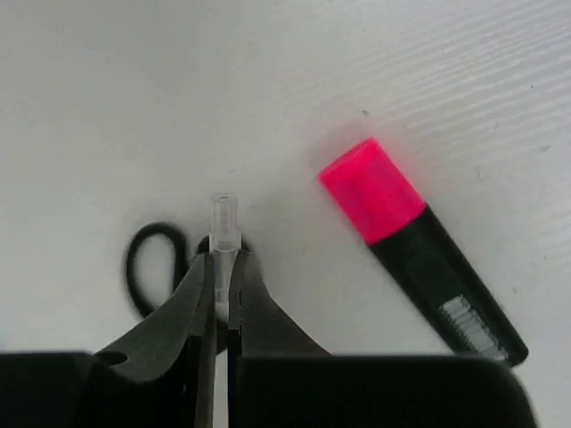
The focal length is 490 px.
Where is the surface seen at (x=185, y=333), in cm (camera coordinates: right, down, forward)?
(-1.8, 2.1, 8.5)

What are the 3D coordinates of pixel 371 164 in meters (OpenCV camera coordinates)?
(0.030, -0.018, 0.177)

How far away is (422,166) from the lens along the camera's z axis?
18.9cm

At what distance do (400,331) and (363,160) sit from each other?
80mm

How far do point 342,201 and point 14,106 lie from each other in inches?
5.99

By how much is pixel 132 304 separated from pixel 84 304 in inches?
1.07

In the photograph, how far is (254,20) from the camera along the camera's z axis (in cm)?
18.2

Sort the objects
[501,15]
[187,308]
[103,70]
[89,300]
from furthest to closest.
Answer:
1. [89,300]
2. [103,70]
3. [501,15]
4. [187,308]

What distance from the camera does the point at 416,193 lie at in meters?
0.18

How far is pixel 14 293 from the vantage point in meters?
0.24

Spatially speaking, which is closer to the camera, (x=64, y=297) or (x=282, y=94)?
(x=282, y=94)

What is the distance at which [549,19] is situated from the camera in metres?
0.17

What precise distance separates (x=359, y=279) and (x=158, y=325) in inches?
5.12

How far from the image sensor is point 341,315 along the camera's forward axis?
213 millimetres

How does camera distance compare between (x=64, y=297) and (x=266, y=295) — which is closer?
(x=266, y=295)

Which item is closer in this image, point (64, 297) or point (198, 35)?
point (198, 35)

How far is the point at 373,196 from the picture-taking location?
0.18 m

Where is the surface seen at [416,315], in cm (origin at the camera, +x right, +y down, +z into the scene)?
(5.4, 4.2, 20.8)

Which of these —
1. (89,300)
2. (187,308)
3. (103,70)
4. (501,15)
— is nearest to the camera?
(187,308)

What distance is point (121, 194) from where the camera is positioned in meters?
0.21

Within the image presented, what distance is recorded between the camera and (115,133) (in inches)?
8.05

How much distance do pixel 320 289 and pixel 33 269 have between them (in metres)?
0.14

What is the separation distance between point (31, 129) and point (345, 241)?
14.8 cm
